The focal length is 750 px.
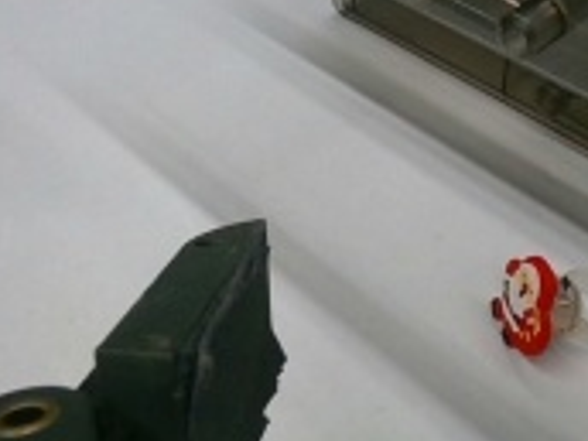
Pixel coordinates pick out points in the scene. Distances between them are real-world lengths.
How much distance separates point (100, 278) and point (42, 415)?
151mm

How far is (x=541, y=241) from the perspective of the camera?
0.206 metres

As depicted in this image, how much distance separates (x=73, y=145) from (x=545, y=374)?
0.166m

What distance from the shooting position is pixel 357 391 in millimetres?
182

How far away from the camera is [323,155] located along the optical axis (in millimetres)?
240

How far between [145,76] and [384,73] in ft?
0.280

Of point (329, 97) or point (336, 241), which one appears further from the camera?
point (329, 97)

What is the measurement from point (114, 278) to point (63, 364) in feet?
0.091

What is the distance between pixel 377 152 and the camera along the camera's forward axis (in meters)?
0.238

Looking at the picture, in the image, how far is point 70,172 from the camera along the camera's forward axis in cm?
24.7

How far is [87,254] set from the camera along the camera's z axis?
22.3cm

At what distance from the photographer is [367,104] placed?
0.835ft

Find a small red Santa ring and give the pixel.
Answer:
[531, 309]

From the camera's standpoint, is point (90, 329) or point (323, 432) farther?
point (90, 329)

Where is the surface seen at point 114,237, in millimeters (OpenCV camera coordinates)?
(-51, 5, 226)

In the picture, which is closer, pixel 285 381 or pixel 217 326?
pixel 217 326

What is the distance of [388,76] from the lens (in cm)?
26.4

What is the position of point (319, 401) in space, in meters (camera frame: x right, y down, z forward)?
(0.007, 0.044, 0.182)
